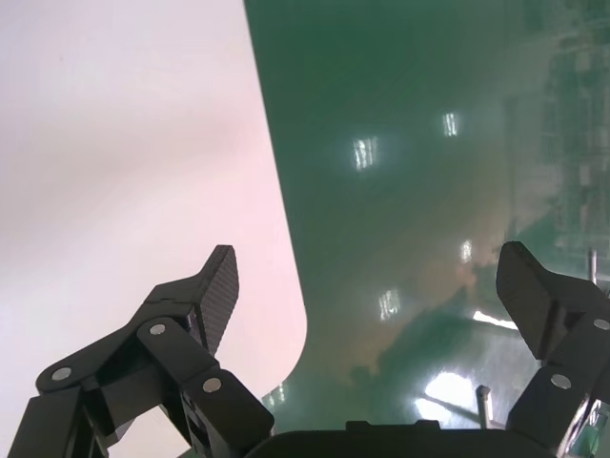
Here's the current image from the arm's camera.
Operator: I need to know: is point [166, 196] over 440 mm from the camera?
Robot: no
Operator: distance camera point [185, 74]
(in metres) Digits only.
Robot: 0.297
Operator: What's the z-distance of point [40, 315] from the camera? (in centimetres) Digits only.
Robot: 24.8
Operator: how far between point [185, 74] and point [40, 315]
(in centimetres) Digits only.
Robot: 17.6
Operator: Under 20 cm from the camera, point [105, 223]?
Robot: no
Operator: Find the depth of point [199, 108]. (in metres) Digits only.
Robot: 0.307
